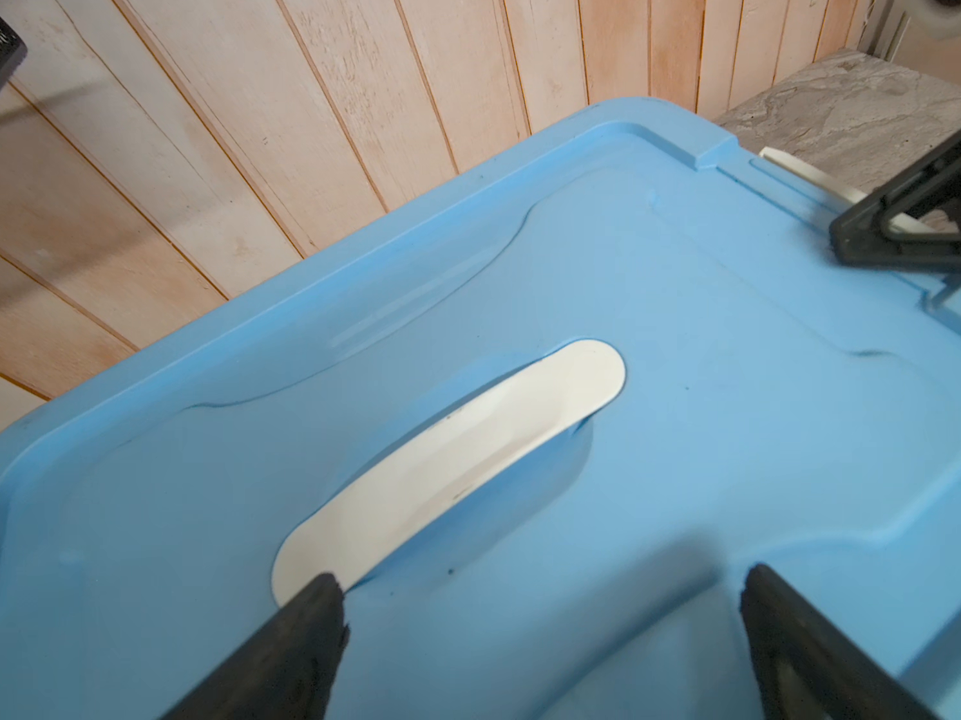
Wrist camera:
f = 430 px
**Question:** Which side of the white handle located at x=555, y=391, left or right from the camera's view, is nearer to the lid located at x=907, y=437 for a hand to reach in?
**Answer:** right

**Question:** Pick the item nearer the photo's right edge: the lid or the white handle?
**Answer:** the lid

